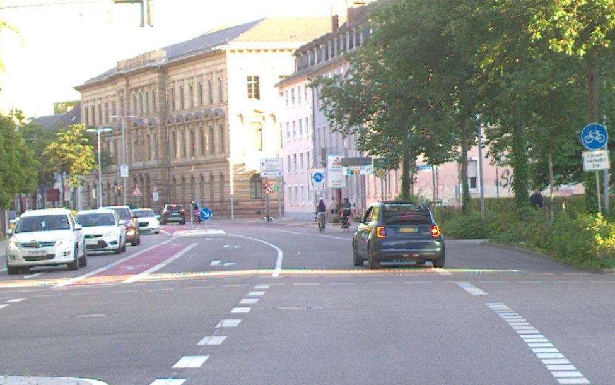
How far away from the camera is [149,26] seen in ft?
138

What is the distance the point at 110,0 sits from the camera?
41.8 metres

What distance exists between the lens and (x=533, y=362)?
2015cm

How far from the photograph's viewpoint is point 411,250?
47299 millimetres

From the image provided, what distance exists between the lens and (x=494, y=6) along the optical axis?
45.4 metres

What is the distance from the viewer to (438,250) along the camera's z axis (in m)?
47.3

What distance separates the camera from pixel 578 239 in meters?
50.7

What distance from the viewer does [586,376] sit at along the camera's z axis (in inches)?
729
